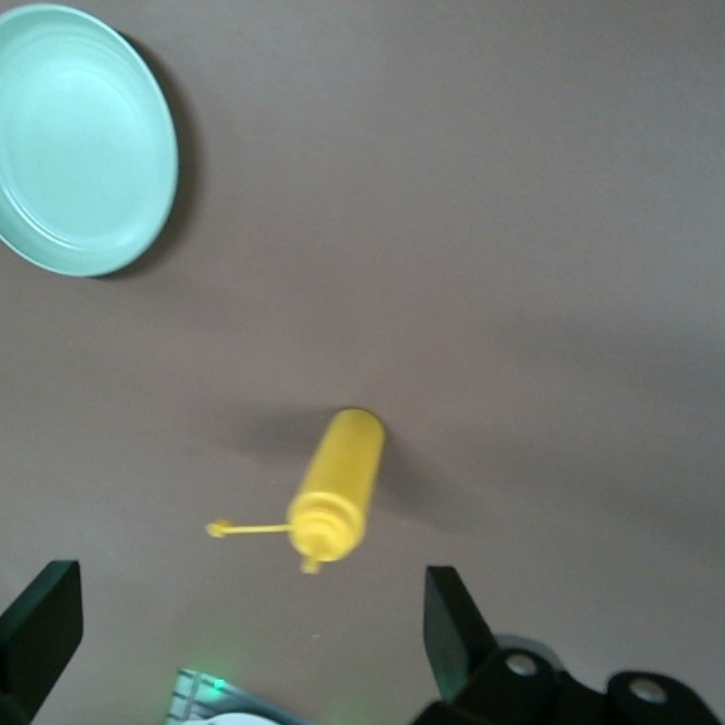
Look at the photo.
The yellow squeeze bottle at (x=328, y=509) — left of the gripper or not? no
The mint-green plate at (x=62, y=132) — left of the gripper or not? yes
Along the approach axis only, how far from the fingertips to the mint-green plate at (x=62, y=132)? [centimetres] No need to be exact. roughly 33 centimetres
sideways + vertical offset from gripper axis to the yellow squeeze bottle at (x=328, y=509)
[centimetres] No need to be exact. right 3 centimetres; down 5 centimetres
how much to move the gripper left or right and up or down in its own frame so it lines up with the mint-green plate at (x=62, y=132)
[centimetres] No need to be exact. left 18 centimetres; up 21 centimetres
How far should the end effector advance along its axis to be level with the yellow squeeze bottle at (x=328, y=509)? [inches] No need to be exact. roughly 8 inches
